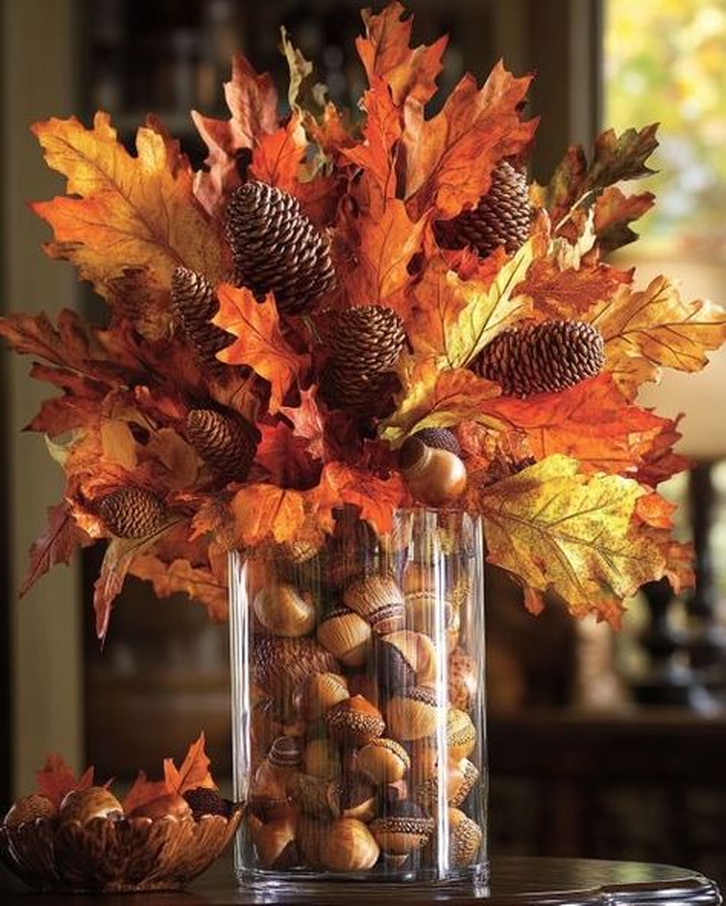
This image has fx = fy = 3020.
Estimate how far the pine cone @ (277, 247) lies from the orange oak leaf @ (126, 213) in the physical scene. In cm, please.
approx 14cm
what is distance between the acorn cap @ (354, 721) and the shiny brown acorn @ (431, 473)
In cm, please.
~17cm
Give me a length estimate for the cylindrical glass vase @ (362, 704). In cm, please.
I'd guess 23cm.
